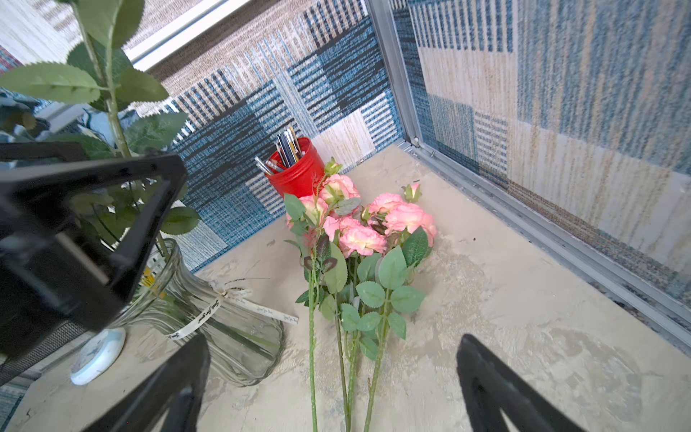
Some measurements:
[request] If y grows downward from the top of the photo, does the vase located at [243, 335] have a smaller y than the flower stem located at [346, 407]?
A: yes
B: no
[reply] A
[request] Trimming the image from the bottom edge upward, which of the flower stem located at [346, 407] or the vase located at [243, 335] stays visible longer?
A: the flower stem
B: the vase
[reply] B
